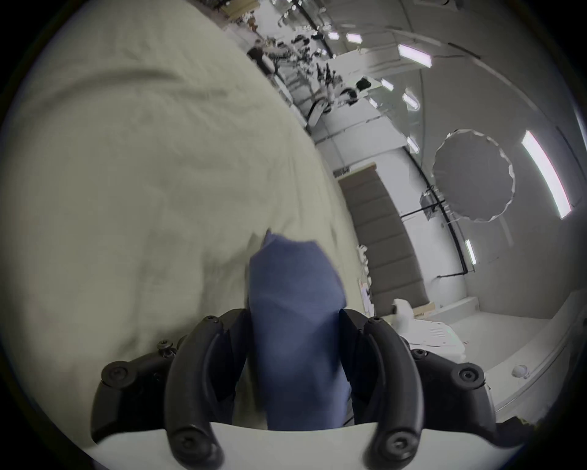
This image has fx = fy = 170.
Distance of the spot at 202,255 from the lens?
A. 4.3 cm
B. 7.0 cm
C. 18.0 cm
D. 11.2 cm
D.
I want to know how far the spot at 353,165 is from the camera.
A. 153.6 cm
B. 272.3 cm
B.
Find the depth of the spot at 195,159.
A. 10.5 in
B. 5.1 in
B.
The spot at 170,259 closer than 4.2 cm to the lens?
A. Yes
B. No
B.
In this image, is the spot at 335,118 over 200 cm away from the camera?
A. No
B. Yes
B.
